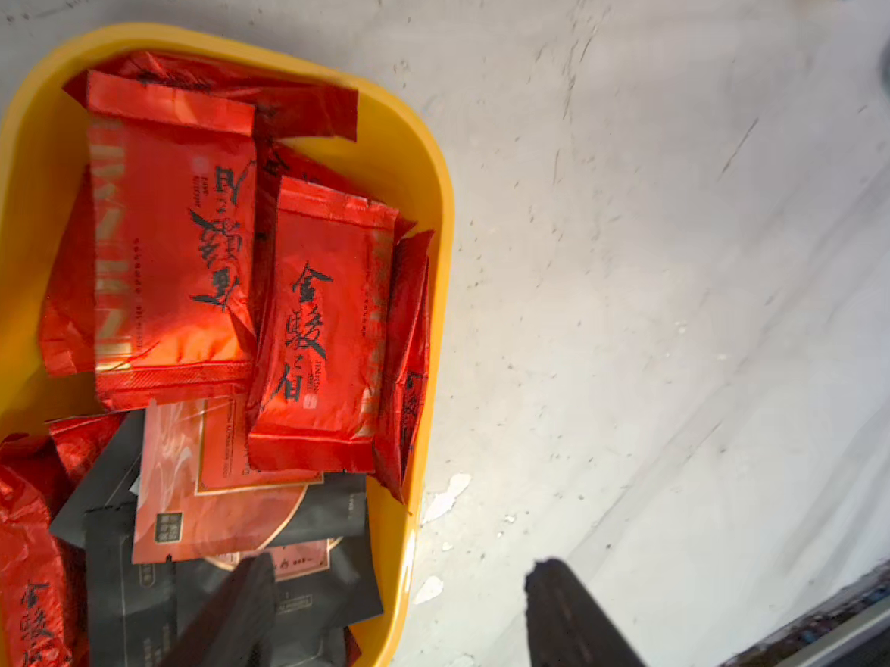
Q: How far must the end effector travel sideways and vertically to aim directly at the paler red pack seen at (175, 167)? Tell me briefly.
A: Adjust 81mm to the left and 46mm up.
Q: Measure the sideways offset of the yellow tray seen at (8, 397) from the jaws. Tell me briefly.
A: Approximately 143mm to the left.
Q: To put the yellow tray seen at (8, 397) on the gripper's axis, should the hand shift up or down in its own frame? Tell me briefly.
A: Shift down.
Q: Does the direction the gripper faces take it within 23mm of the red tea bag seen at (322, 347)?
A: No.
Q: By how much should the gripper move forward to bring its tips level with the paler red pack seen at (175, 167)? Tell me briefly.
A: Around 116mm to go.
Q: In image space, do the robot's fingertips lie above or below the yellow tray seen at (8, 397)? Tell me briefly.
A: The robot's fingertips appear below the yellow tray seen at (8, 397) in the image.
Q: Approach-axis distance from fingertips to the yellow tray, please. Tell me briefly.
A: Around 86mm forward.
